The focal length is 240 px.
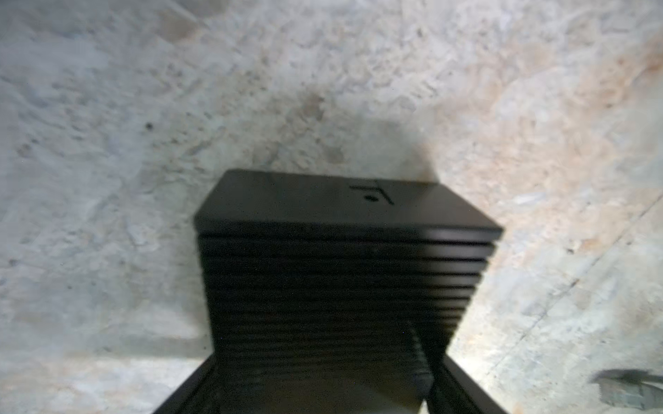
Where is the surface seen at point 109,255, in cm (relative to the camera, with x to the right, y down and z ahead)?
(-6.8, 1.4, 7.1)

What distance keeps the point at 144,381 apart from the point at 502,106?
0.159 meters

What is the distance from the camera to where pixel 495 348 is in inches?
4.54

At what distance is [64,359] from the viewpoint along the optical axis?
0.083m

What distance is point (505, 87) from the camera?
69 mm

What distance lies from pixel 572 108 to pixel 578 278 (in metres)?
0.072

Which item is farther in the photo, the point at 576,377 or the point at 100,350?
the point at 576,377

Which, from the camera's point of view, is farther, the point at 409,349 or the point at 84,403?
the point at 84,403

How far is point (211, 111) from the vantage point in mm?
61

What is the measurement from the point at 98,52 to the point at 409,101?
0.075 meters

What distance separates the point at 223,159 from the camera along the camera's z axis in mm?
65

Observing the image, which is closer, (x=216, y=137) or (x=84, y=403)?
(x=216, y=137)

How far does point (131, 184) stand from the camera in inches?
2.53

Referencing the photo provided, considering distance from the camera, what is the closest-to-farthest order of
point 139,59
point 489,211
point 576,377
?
point 139,59 → point 489,211 → point 576,377

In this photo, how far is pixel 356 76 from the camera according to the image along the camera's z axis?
6.2 centimetres

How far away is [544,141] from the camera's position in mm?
77

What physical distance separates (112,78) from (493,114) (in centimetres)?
10.0

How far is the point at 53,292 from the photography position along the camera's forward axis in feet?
0.239

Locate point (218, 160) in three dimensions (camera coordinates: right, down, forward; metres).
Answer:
(-0.031, -0.012, 0.065)

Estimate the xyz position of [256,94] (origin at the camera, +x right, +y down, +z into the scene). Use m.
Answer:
(-0.019, -0.027, 0.061)

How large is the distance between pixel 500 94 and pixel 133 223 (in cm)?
11.2

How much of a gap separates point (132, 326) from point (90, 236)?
0.114 ft

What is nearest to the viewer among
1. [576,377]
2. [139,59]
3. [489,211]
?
[139,59]
